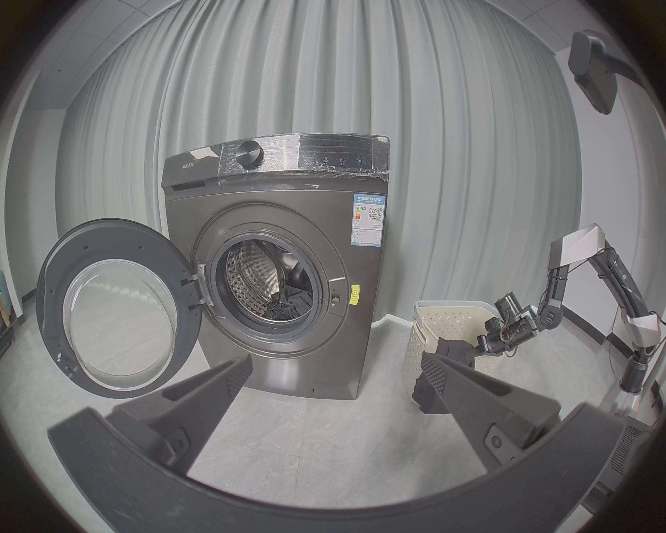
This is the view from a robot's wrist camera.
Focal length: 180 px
**Looking at this photo, what's the depth of the drum at (254, 276) (millimeters)? Format: JSON**
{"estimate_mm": 681}

**How much distance separates the camera from point (406, 375) (millimeters)? Format: JSON**
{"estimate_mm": 660}

**I'd like the distance from the camera to point (372, 234). (Unit: millimeters) Format: JSON**
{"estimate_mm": 385}

**whether point (393, 146) is farther from the viewer than point (208, 244)
Format: JSON**
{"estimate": true}

